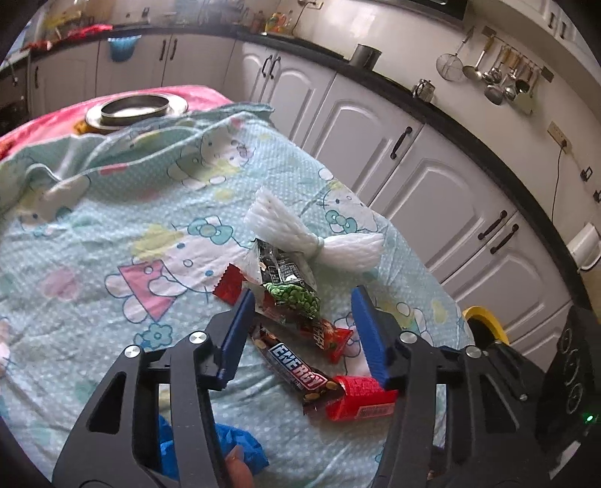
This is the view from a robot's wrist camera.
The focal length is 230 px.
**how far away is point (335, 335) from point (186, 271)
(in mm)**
About 124mm.

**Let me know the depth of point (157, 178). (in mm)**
About 205mm.

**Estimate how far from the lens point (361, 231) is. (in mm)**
About 281mm.

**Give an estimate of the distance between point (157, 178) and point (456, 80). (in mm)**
About 1338mm.

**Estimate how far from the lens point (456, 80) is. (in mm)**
About 765mm.

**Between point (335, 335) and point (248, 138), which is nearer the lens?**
Point (335, 335).

